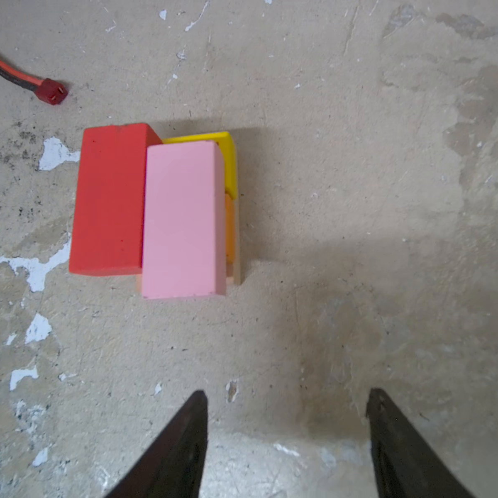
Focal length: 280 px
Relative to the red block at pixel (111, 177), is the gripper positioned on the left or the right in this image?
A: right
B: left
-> A
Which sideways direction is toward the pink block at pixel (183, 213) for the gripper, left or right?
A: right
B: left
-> B
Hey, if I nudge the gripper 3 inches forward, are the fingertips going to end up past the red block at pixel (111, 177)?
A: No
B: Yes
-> B
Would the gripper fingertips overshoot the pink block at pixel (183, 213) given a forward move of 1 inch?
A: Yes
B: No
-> B
